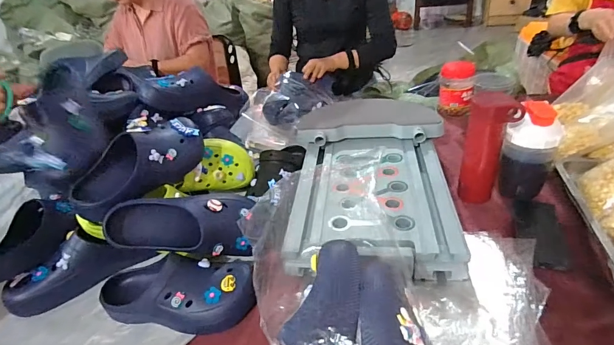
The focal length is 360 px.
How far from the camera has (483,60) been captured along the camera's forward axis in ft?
4.474

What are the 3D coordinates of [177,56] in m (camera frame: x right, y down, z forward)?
(-0.571, -0.513, 1.580)

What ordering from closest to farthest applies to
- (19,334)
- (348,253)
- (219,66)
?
1. (348,253)
2. (19,334)
3. (219,66)

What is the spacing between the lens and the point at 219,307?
562mm

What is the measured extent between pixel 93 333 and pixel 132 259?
144 millimetres

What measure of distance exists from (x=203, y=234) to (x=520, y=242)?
1.720 feet

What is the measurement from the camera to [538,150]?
646mm

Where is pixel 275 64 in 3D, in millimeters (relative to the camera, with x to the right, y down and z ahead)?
(-127, -433, 1431)

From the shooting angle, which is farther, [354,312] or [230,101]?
[230,101]

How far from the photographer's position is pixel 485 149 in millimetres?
688

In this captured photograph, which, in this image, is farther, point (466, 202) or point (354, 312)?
point (466, 202)

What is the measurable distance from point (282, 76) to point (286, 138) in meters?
0.259

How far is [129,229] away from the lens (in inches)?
23.65

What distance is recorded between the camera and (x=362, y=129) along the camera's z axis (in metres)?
0.873

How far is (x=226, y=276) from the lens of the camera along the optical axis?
22.69 inches

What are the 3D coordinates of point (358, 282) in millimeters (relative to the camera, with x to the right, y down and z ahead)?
(66, 139, 453)

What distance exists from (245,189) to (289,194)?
5.16 inches

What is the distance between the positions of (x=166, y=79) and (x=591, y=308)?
0.981 m

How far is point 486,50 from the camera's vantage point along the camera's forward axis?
134.2cm

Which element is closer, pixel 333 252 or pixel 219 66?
pixel 333 252

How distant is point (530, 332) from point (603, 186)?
351 millimetres

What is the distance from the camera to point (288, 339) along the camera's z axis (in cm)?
41.3

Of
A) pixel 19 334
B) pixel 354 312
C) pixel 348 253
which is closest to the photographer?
pixel 354 312
